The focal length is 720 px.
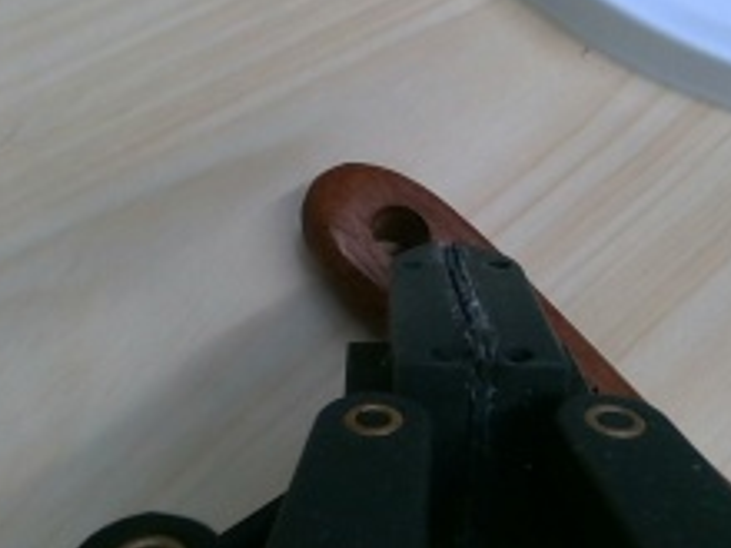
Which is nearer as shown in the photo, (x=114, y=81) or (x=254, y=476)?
(x=254, y=476)

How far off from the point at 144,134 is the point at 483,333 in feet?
0.25

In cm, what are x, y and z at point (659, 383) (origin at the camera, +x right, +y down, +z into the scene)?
(5.2, 1.9, 12.6)

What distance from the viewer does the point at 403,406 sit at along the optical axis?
0.244ft

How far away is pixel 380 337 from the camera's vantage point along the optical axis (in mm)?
104

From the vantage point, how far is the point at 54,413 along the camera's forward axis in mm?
109

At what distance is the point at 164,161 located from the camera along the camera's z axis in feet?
0.42

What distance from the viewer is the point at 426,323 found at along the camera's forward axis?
85mm

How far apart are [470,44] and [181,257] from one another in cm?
7.5

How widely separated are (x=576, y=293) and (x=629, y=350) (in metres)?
0.01

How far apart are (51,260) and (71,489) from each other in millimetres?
37

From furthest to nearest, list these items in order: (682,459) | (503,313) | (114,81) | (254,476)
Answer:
(114,81) → (254,476) → (503,313) → (682,459)

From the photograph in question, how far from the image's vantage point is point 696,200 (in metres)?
0.14

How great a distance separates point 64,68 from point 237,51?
0.03 m

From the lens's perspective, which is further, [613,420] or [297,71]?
[297,71]

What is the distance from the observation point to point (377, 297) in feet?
0.33

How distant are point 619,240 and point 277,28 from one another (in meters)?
0.08

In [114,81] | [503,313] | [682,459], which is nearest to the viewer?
[682,459]

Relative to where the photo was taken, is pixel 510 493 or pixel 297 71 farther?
pixel 297 71

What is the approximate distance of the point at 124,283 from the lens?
4.66 inches

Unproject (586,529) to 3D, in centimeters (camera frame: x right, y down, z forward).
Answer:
(2.0, 2.3, 6.4)

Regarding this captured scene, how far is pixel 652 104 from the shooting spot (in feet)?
0.49

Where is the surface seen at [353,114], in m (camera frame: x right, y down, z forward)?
(-0.002, -0.031, 0.138)
